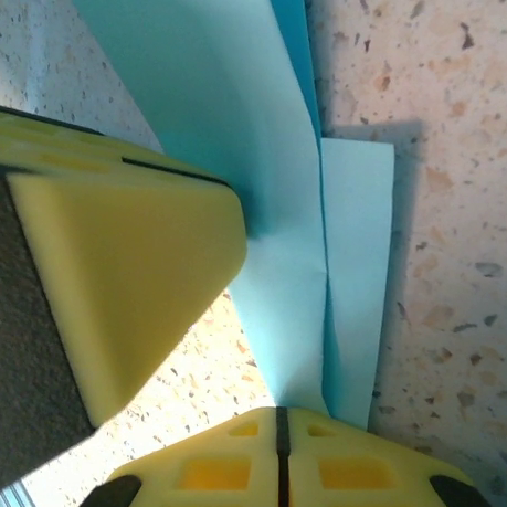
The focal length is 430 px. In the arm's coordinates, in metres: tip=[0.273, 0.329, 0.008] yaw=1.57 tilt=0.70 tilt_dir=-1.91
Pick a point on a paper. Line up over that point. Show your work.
Paper: at (218, 76)
Where the gripper would land: (292, 424)
Offset right in the image ≈ -0.011 m
Offset up in the image ≈ 0.071 m
Image right, in the arm's axes = (cos(yaw), sin(yaw)) = (cos(1.57), sin(1.57)) = (0.001, 1.000)
Image up, in the arm's axes = (-sin(yaw), cos(yaw)) = (-1.000, 0.001)
Move = offset right × image right + offset up × image up = -0.011 × (0.001, 1.000) + 0.071 × (-1.000, 0.001) = (-0.071, -0.011) m
Target = tip + move = (0.273, 0.329) + (-0.071, -0.011) = (0.202, 0.318) m
Distance to move = √((-0.071)² + (-0.011)²) = 0.072 m
Lined up to begin with (within 0.02 m)? 0.072 ≥ 0.02, so no
